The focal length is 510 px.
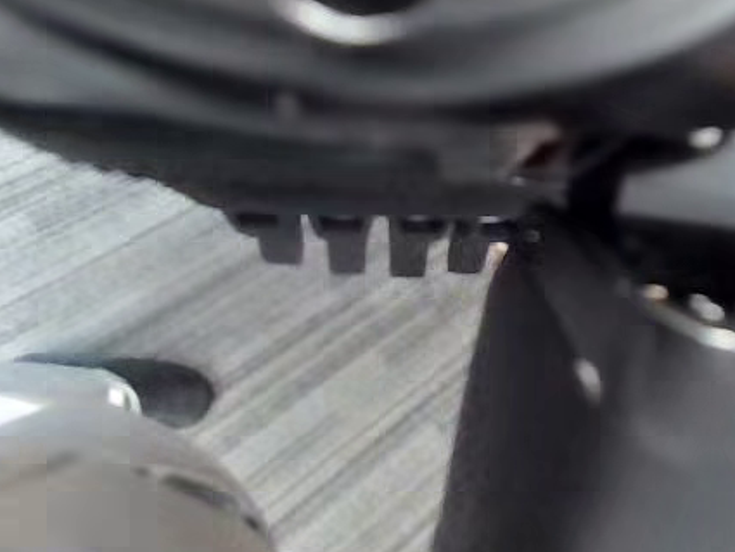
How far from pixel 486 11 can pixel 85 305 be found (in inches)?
24.53

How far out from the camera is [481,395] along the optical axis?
0.069 meters

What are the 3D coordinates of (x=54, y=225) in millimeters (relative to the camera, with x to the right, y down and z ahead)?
(-338, -54, 581)

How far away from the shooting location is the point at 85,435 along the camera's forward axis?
192mm

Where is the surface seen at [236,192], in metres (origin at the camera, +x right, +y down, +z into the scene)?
(-0.019, -0.012, 0.074)

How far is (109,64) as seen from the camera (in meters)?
0.047

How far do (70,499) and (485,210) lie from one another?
15.0cm

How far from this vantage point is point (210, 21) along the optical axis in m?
0.043

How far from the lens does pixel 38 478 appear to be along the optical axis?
0.159 meters

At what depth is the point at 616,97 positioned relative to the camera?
4.3 centimetres

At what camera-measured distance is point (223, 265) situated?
0.610m

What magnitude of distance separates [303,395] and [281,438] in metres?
0.053

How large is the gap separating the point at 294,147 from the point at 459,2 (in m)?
0.021

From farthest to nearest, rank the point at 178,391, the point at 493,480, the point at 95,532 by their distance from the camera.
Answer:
1. the point at 178,391
2. the point at 95,532
3. the point at 493,480

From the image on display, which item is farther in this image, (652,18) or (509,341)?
(509,341)

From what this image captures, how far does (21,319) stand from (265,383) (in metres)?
0.259

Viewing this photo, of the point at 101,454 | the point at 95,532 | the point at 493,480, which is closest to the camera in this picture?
the point at 493,480

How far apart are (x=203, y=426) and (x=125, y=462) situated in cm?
43.1

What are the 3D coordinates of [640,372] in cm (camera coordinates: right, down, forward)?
(2.2, 0.8, 4.0)

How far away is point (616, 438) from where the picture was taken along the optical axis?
0.042 metres

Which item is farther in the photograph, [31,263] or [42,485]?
[31,263]

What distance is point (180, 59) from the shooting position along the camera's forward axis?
0.148 feet

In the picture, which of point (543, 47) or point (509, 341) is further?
point (509, 341)
